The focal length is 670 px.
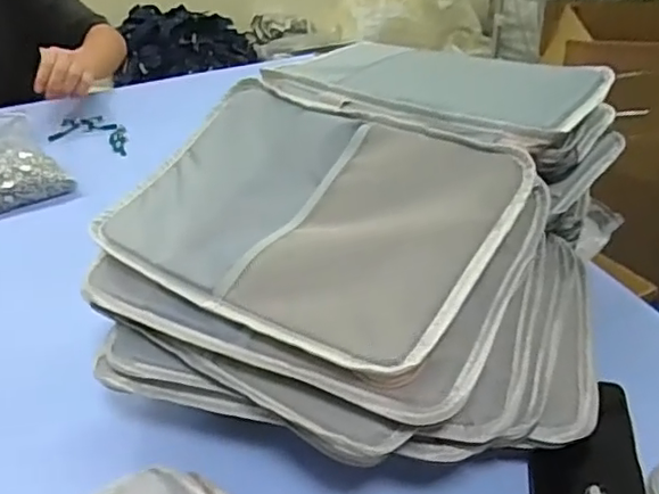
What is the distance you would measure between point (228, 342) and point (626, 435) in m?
0.321

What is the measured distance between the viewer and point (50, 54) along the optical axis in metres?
1.055

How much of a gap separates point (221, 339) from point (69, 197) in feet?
1.766

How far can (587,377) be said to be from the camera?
532 millimetres

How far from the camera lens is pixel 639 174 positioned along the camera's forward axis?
172.2cm

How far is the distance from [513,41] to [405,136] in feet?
7.322

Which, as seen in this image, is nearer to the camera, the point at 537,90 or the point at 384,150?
the point at 384,150

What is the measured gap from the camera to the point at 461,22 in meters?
2.522

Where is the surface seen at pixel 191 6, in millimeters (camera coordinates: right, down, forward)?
(-446, -779, 2158)

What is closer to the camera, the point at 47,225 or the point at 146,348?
the point at 146,348

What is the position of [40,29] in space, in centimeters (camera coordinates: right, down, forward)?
(-58.7, -44.3, 134.5)

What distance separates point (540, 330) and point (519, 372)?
0.250 feet

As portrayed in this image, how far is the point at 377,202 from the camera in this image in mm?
516

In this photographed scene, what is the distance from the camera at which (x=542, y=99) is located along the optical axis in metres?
0.690

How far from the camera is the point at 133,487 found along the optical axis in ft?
1.560

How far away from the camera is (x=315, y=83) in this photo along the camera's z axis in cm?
61.2

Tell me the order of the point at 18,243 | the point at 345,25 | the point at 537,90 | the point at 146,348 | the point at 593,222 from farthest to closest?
the point at 345,25 → the point at 593,222 → the point at 18,243 → the point at 537,90 → the point at 146,348

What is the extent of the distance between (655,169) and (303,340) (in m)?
1.535

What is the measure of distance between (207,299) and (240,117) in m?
0.193

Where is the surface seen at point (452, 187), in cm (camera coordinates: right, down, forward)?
(9.2, -4.5, 50.6)

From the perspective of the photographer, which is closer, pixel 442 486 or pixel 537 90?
pixel 442 486

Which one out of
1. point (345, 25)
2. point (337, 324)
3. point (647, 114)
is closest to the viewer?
point (337, 324)

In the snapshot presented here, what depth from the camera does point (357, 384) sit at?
42.0 cm
